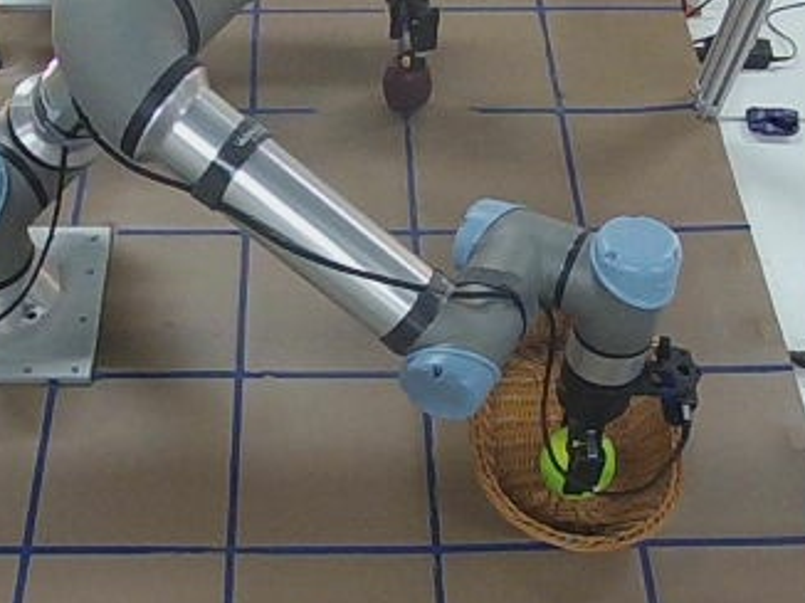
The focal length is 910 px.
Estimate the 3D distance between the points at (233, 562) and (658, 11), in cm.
118.9
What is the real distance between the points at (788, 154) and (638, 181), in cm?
32.3
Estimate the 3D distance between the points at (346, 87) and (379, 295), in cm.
82.4
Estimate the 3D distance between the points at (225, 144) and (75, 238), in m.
0.62
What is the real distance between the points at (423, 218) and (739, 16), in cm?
51.2
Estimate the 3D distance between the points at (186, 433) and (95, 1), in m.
0.56
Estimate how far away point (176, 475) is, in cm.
111.4
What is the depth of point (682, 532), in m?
1.07
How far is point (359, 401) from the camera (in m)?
1.16
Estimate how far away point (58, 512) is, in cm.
108.9
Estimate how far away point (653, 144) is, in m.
1.39
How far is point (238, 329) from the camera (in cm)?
122.0
